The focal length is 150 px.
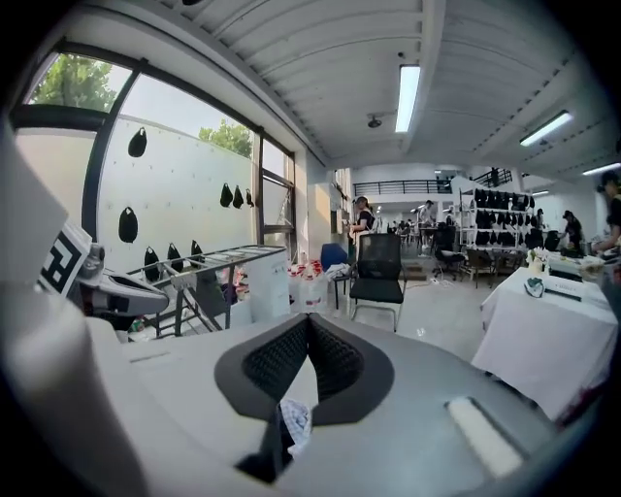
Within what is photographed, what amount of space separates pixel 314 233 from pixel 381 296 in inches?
63.44

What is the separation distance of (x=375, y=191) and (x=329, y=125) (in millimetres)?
3160

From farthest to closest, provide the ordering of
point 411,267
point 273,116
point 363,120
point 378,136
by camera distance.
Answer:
point 411,267, point 378,136, point 363,120, point 273,116

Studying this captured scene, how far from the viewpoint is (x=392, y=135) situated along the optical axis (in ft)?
7.457

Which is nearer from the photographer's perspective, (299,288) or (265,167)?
(299,288)

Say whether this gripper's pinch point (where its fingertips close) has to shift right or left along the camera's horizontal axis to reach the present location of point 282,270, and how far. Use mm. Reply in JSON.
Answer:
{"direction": "left", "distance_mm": 270}

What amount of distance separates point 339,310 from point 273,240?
1481 millimetres

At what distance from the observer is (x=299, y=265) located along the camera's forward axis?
2.166m

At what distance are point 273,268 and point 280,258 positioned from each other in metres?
0.137

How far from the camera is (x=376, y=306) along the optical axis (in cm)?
173.0

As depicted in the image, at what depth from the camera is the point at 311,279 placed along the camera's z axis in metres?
1.633

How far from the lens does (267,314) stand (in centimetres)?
128.4

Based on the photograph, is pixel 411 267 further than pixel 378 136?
Yes

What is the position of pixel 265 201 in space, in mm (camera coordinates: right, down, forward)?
(-678, -599, 2076)

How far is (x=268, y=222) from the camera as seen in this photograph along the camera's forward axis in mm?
2163

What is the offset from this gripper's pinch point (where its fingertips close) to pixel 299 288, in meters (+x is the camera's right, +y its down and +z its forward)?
(-0.131, 0.492, 1.548)

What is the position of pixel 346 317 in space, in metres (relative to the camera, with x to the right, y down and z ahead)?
(0.415, 0.886, 1.571)

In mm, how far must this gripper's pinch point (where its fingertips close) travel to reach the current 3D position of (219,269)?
591

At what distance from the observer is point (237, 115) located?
1.377 meters

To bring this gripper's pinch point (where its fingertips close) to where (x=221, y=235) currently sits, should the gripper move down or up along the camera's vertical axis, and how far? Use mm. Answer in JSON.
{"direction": "up", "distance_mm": 122}

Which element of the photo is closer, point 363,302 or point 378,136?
point 363,302

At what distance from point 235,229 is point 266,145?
1460 millimetres

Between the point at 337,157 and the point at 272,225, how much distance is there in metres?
2.598

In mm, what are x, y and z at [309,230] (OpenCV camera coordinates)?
(-39, -203, 2599)

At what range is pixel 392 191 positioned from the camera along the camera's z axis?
14.587ft

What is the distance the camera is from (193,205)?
3.672ft

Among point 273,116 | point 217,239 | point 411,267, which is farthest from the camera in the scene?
point 411,267
